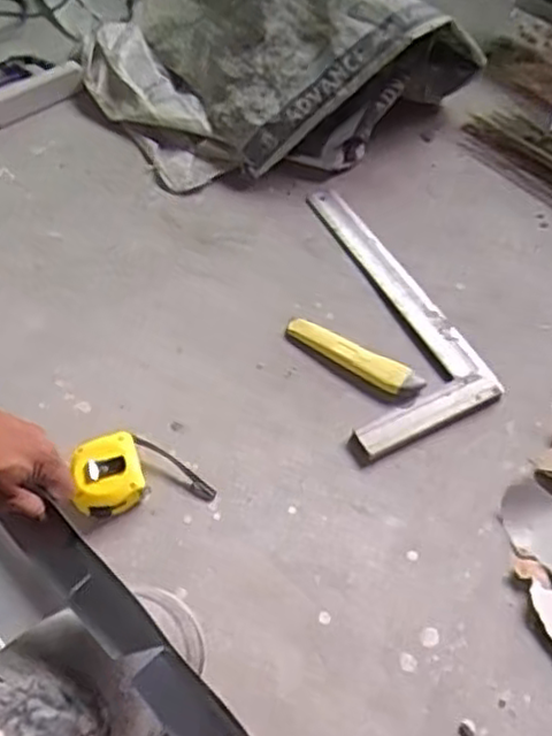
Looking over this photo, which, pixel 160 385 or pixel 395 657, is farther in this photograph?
pixel 160 385

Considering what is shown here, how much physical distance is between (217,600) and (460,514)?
23.7 cm

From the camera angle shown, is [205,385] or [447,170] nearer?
[205,385]

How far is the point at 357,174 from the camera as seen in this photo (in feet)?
3.313

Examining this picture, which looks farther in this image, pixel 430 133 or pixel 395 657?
pixel 430 133

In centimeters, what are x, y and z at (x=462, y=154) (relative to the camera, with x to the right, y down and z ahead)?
(25.2, -28.8, 102.2)

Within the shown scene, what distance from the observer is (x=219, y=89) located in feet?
3.400

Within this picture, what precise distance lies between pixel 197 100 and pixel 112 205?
21.4cm

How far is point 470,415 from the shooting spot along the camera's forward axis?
0.782 metres

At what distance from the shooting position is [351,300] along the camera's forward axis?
876 millimetres

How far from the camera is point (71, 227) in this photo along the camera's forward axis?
0.938 metres

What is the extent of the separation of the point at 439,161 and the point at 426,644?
24.84 inches

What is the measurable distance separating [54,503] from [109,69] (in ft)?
2.417

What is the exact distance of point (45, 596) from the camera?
688mm

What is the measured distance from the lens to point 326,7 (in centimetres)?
102.1

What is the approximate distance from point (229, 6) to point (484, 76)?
0.393m

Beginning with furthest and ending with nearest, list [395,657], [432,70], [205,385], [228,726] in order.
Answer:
[432,70], [205,385], [395,657], [228,726]

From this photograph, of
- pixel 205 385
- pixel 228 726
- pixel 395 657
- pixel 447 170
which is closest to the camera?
pixel 228 726

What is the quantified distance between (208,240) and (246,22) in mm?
381

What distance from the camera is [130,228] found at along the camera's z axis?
3.098 feet

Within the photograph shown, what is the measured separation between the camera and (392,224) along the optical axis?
37.23 inches

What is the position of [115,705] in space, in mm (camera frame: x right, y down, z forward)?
(-115, 242, 559)

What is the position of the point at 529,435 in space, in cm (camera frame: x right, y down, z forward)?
(25.2, 6.6, 77.2)
